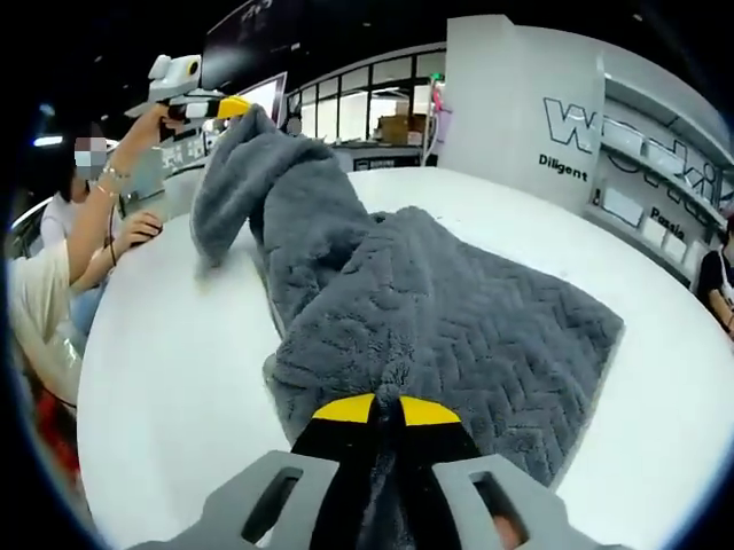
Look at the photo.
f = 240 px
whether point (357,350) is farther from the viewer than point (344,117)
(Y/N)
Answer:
N.
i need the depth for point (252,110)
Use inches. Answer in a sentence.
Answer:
Point (252,110) sits 9.1 in from the camera.
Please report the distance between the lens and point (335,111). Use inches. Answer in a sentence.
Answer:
From where the picture was taken, point (335,111) is about 164.9 in away.
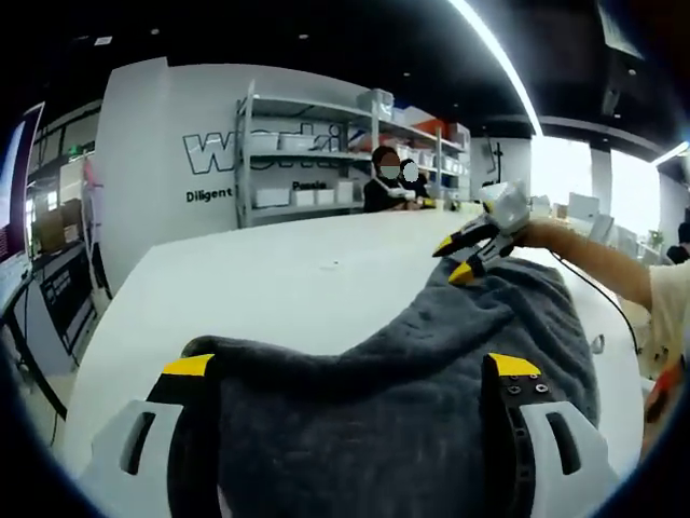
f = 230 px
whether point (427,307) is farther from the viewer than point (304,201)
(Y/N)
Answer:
N.
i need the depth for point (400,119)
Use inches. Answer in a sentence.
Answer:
Point (400,119) sits 108.2 in from the camera.
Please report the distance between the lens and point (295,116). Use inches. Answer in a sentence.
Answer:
From where the picture was taken, point (295,116) is about 91.9 in away.
